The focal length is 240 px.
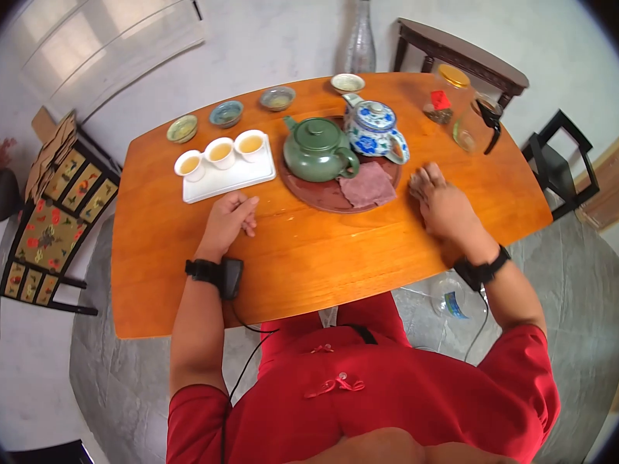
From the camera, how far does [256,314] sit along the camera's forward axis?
37.7 cm

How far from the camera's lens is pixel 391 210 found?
442mm

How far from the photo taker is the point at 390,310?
1.848ft

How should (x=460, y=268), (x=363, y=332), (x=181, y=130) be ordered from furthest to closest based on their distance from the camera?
(x=181, y=130), (x=363, y=332), (x=460, y=268)

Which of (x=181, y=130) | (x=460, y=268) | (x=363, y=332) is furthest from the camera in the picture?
(x=181, y=130)

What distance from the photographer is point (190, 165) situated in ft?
1.39

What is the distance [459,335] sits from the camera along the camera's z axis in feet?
3.34

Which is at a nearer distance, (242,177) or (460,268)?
(460,268)

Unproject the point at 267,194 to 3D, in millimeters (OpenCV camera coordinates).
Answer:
(-82, -75, 462)

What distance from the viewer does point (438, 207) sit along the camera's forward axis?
0.35 metres

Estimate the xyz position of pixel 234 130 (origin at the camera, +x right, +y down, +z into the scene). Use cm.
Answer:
(-18.4, -25.2, 53.0)

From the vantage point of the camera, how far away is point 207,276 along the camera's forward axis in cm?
35.5

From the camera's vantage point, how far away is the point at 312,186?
1.443ft

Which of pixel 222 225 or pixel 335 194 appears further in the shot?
pixel 335 194

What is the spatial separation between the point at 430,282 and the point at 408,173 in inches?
32.94

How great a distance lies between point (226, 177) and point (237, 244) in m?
0.15

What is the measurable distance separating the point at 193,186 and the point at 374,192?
1.197ft

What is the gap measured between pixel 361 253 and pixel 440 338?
1.00m

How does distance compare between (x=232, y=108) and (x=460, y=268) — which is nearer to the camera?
(x=460, y=268)

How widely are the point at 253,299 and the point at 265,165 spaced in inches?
10.47

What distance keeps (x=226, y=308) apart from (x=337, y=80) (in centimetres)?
60.2

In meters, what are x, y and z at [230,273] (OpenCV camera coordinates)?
(-0.130, 0.067, 0.375)

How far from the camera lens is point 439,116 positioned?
504 mm
